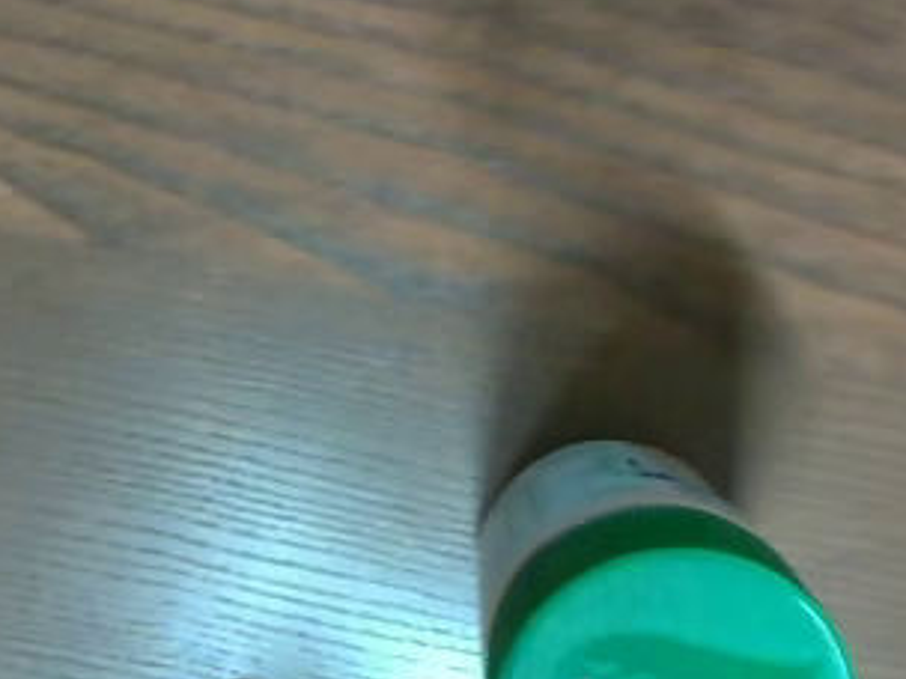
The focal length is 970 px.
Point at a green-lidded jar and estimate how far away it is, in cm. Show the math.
Position in the image: (648, 603)
Edges: (487, 647), (841, 647)
Size in the image = 841 - 487 = 354 px
Real size ~ 6.3 cm
Distance = focal length * real size / size in the image = 970 * 6.3 / 354 = 17.3 cm
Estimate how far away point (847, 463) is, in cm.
25.0
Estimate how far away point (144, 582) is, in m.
0.265
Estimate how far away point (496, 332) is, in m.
0.249
